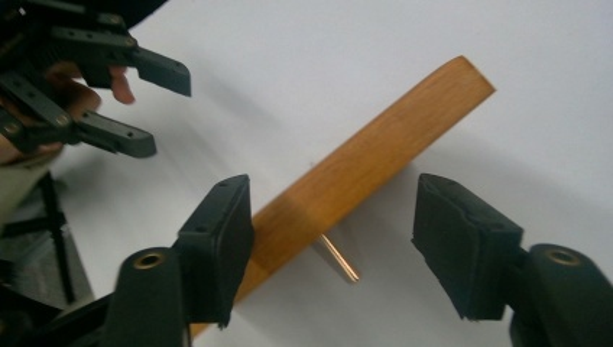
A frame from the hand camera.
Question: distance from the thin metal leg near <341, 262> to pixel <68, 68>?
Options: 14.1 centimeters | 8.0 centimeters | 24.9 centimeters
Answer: 24.9 centimeters

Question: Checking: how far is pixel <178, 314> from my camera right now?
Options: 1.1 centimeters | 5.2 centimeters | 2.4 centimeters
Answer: 5.2 centimeters

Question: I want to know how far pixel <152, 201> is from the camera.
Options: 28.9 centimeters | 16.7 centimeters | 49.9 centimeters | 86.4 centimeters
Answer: 28.9 centimeters

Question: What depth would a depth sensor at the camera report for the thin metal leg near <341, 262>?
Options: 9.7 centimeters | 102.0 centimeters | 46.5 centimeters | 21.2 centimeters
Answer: 21.2 centimeters

